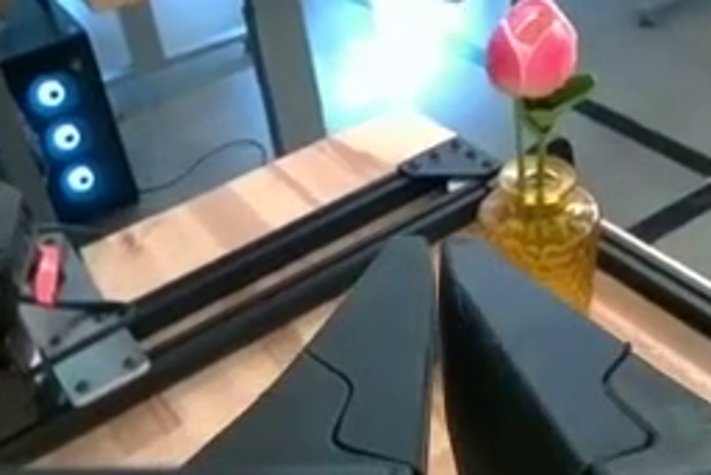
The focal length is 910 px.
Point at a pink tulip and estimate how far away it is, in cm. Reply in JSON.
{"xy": [531, 45], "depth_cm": 33.4}
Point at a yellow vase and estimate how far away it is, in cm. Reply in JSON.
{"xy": [540, 220], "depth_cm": 53.4}
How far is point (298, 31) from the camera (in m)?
1.70
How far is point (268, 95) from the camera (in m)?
1.74
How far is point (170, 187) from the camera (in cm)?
227.7
